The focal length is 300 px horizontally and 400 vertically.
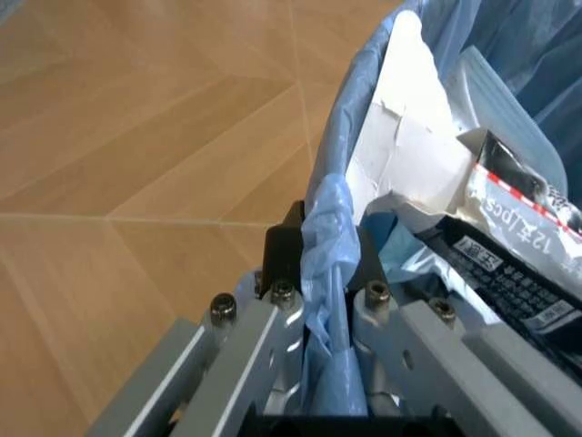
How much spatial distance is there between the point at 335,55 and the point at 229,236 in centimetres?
63.6

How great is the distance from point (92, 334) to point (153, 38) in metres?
0.662

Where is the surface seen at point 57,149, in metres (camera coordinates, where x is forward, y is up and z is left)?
(0.589, 0.107, 0.466)

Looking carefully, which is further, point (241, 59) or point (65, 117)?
point (241, 59)

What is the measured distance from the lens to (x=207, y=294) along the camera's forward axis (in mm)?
487

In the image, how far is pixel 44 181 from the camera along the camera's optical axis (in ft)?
1.794

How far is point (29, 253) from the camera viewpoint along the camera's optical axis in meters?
0.475

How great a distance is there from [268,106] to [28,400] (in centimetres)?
61.6

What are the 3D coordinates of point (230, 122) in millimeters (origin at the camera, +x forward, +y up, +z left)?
(706, 177, 140)

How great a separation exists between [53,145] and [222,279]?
420 millimetres

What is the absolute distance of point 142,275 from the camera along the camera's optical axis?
48.6 cm

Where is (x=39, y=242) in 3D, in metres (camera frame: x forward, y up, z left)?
(0.487, -0.027, 0.415)

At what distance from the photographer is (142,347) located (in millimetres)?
431

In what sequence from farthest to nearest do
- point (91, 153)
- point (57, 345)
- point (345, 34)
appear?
point (345, 34), point (91, 153), point (57, 345)

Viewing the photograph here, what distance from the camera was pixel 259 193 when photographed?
61.2cm

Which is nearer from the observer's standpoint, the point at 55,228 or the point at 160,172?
the point at 55,228

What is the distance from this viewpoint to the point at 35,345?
41.1 centimetres

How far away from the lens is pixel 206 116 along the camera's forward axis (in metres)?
0.706

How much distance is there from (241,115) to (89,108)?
0.339 m

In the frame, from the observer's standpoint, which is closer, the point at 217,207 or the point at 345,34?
the point at 217,207

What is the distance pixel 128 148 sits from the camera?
618mm

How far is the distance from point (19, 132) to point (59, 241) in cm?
25.0

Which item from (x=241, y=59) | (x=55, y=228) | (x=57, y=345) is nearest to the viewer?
(x=57, y=345)
